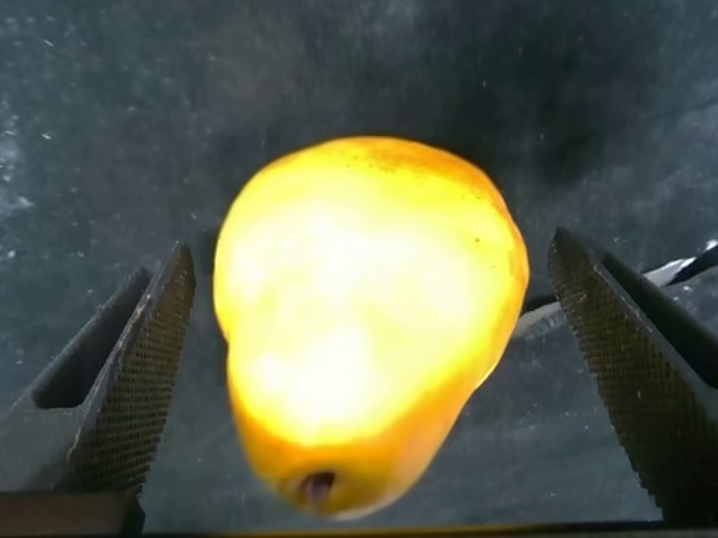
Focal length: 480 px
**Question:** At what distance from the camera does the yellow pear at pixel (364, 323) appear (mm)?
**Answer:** 73

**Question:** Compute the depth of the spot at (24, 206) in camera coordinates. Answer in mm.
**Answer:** 122

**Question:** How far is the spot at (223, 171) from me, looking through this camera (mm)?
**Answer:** 125

